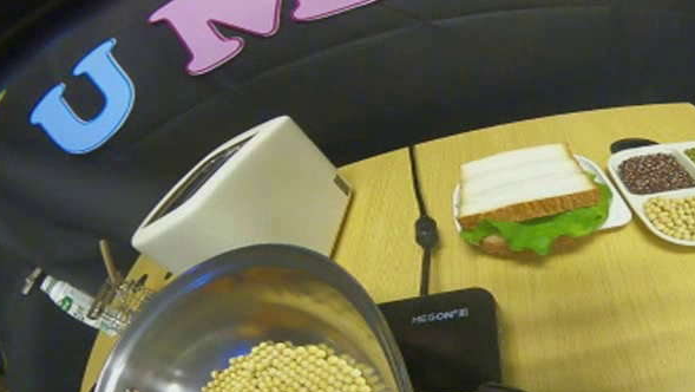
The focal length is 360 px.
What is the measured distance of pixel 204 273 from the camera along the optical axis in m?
0.23

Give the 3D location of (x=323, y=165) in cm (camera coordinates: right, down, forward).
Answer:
(-2.8, -3.9, 39.5)

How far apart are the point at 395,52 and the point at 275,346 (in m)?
0.48

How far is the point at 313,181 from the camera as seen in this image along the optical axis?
14.54 inches

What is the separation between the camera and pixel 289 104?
600 mm

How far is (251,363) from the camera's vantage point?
224mm

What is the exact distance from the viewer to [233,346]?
0.780 ft

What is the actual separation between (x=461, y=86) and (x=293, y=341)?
1.595ft

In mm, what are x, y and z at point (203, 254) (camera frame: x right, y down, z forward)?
(-121, 40, 268)

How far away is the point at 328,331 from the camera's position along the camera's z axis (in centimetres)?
20.3

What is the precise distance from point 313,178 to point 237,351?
0.662 feet

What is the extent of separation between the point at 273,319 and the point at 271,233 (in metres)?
0.09

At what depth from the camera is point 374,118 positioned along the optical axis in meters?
0.60

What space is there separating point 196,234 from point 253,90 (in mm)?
419

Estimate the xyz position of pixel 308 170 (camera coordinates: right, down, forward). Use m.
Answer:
(-0.042, -0.032, 0.366)

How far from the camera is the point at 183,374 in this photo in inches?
9.01

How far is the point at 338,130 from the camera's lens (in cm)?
62.2
